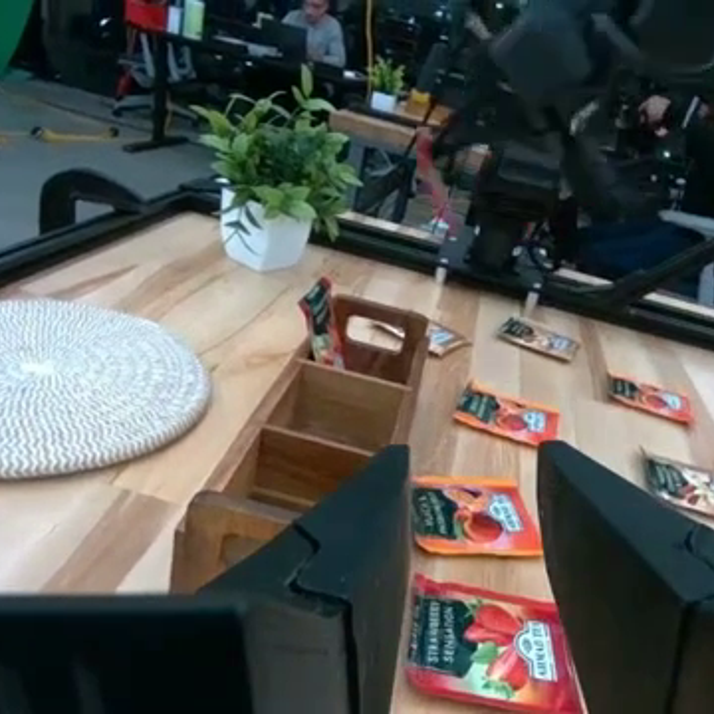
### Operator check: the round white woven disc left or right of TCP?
Left

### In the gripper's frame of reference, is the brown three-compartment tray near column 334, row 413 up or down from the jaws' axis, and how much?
10.8 centimeters down

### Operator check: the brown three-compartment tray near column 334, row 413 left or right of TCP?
Left

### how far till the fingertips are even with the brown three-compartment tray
26.5 centimeters

